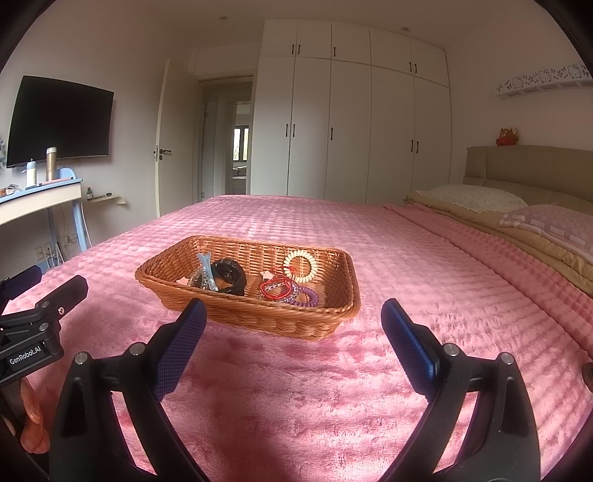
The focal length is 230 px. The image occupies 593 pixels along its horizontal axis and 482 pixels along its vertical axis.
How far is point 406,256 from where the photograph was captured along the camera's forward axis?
54.5 cm

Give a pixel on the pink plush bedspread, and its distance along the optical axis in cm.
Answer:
(297,389), 18.1 cm

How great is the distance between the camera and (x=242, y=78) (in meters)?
2.30

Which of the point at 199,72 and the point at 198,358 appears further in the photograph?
the point at 199,72

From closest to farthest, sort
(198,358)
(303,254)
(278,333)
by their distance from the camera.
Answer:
(198,358), (278,333), (303,254)

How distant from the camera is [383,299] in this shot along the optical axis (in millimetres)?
347

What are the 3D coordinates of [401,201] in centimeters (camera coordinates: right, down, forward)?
(105.9, -40.2, 210.8)

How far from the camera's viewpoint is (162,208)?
2119mm

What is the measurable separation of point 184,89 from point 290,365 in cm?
292.9

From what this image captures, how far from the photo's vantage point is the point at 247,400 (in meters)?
0.16

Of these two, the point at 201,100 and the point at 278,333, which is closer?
the point at 278,333

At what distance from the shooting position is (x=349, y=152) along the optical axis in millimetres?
1998

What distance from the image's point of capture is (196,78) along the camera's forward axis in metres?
2.17

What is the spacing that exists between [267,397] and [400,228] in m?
0.82

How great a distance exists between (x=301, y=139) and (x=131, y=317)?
2048mm

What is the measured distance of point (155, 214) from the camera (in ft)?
6.66

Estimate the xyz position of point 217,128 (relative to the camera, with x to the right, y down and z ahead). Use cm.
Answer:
(-137.8, -199.2, 352.1)

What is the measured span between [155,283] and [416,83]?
2.65m
